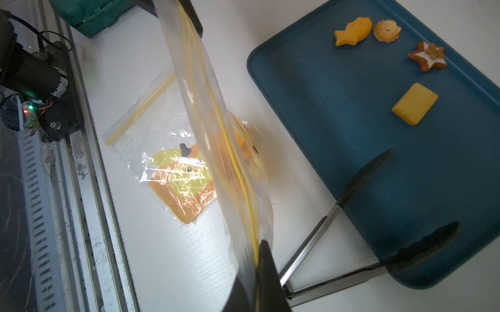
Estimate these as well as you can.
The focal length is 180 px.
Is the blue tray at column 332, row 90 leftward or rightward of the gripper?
right
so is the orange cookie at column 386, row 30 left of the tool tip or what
No
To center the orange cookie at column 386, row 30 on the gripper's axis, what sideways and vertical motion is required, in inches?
right 8.2; up 5.0
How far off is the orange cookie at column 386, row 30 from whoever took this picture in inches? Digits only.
11.0
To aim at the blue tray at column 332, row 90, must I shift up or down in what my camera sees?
up
